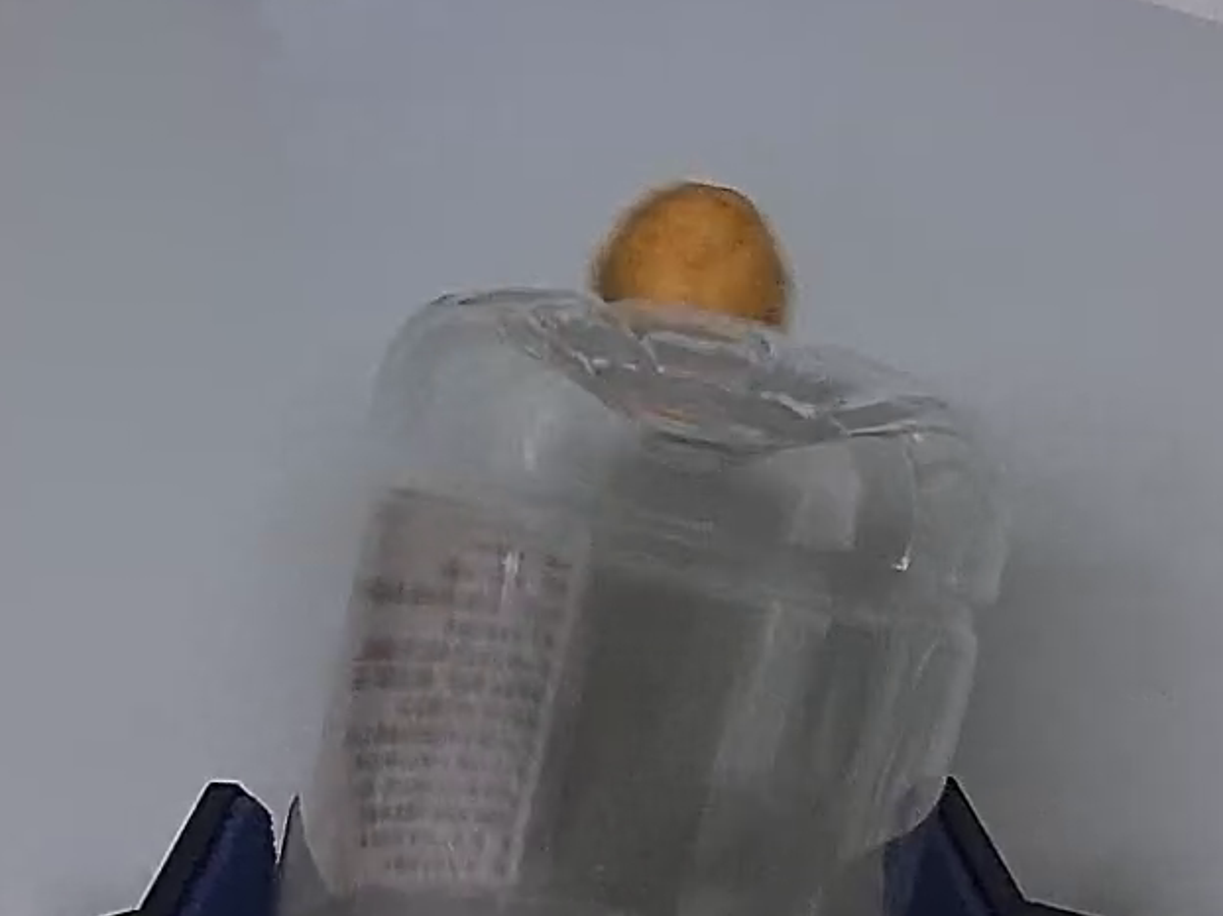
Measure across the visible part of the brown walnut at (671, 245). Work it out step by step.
Real size ≈ 2.9 cm
Opposite edges: (607, 237), (785, 261)
Size in pixels = sqrt((785 - 607)^2 + (261 - 237)^2) = 180 px
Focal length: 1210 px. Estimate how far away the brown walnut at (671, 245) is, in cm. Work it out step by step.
Depth = focal length * real size / size in pixels = 1210 * 2.9 / 180 = 19.5 cm
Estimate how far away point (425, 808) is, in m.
0.098
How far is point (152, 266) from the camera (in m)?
0.202
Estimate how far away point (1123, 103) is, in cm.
24.0
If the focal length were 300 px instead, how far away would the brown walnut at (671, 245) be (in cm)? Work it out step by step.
Depth = focal length * real size / size in pixels = 300 * 2.9 / 180 = 4.8 cm
